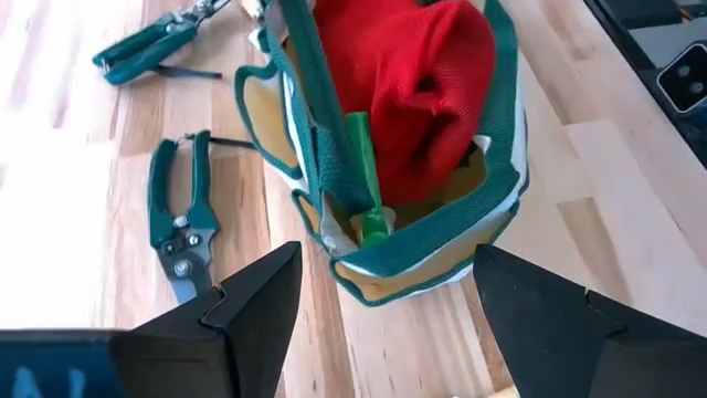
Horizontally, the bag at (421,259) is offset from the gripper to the right.
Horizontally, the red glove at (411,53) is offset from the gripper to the right.
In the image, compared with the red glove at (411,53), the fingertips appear lower.
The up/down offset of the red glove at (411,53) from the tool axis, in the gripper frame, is 6.3cm up.
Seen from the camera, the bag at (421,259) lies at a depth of 14.1cm.
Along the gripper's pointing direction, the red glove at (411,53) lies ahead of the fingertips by 6.0cm.
